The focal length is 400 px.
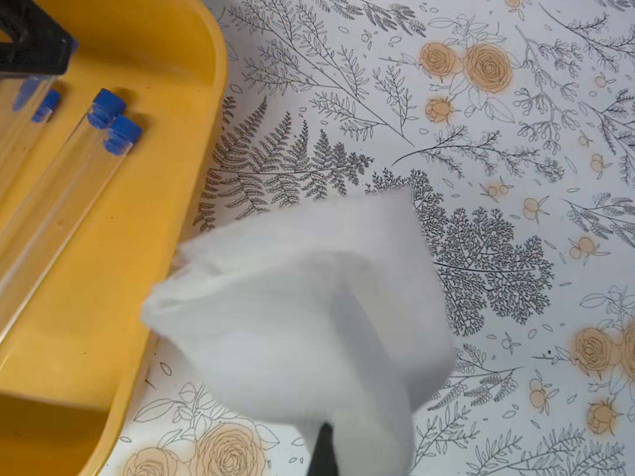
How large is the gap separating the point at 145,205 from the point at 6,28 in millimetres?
116

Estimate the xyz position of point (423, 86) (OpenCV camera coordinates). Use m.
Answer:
(0.080, -0.105, 0.286)

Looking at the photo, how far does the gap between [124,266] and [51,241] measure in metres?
0.04

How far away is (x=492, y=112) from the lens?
28.9cm

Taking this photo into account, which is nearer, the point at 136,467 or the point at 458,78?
the point at 136,467

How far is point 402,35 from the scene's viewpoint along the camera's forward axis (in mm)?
292

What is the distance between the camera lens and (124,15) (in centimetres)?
23.6

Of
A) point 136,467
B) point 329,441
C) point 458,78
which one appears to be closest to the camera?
point 329,441

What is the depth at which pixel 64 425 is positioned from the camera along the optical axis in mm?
222

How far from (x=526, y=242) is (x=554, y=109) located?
10.5cm

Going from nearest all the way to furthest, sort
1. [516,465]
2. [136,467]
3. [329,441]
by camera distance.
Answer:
1. [329,441]
2. [136,467]
3. [516,465]

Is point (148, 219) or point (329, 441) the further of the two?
point (148, 219)

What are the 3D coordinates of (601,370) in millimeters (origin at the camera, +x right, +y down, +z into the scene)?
(192, 83, 261)

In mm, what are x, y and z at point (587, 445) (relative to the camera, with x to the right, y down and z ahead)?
(174, 124, 251)

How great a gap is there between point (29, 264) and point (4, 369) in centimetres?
5.2

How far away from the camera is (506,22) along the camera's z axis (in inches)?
12.01

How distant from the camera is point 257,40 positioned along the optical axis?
279mm

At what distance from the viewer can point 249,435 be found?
0.23m

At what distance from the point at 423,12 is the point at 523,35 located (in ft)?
0.28

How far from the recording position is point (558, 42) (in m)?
0.31

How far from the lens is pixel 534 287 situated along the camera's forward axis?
0.27 m

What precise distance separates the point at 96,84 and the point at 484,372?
30.1cm
